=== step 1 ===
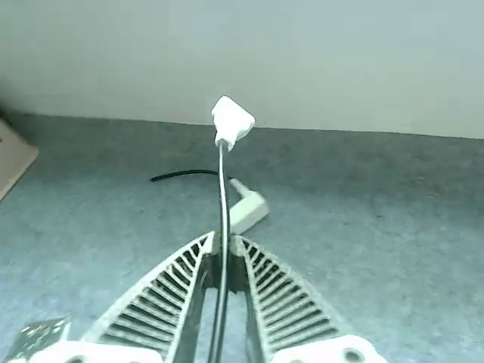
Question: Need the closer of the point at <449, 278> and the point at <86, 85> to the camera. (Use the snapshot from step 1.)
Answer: point at <449, 278>

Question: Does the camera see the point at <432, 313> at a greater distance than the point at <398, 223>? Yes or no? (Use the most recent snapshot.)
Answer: no

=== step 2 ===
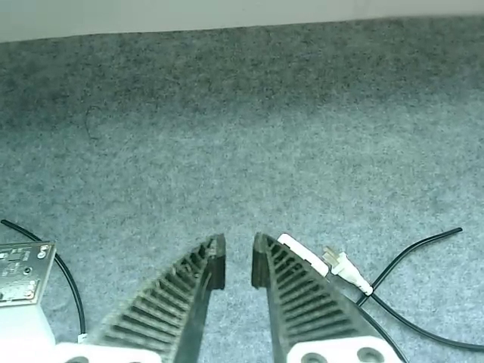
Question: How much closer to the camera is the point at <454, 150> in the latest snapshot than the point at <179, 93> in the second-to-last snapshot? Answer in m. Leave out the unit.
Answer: 0.112

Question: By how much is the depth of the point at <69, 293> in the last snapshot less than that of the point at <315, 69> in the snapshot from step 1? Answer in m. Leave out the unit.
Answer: 0.088

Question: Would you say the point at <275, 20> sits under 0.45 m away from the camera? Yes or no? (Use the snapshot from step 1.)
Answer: yes

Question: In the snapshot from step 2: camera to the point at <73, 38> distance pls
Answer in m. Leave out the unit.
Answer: 0.350

